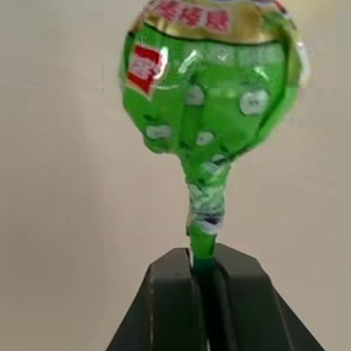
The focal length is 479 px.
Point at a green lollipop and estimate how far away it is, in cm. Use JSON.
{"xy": [211, 79], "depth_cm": 7.6}
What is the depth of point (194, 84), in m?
0.077
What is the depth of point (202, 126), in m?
0.079
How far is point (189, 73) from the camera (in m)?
0.076
